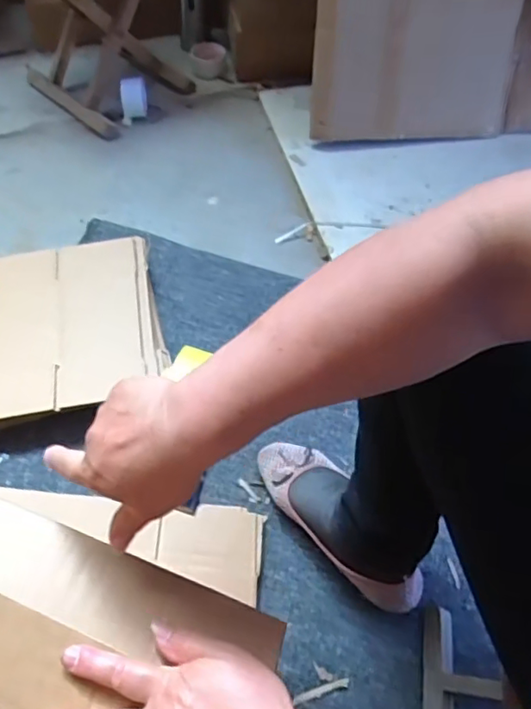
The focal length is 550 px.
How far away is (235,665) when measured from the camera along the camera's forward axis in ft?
1.246

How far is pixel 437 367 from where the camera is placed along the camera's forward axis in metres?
0.336

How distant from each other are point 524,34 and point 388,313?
41.35 inches

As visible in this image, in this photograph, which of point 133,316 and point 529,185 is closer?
point 529,185

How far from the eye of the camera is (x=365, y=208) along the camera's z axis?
1.021 meters

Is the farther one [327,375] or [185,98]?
[185,98]

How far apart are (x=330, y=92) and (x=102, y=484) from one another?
1.186m

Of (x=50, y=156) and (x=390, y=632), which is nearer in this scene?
(x=390, y=632)

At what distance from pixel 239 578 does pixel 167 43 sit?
1324mm

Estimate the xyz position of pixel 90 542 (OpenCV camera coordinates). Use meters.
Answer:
(-0.142, 0.148, 0.442)

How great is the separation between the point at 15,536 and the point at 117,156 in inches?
35.00

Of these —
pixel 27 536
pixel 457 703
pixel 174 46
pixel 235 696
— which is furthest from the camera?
pixel 174 46

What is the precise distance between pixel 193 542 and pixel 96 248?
477mm

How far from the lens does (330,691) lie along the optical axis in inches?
24.80

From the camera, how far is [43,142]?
1.121 metres

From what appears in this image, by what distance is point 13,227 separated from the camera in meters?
0.990

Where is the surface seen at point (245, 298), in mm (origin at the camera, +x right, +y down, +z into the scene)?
(-37, -95, 907)

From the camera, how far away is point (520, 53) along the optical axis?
1.090m

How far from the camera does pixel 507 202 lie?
11.43 inches

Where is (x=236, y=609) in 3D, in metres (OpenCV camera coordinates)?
(-0.025, 0.192, 0.437)

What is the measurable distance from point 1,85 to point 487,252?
1366 millimetres

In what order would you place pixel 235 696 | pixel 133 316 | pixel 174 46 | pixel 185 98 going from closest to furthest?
pixel 235 696, pixel 133 316, pixel 185 98, pixel 174 46

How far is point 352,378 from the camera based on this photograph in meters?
0.328
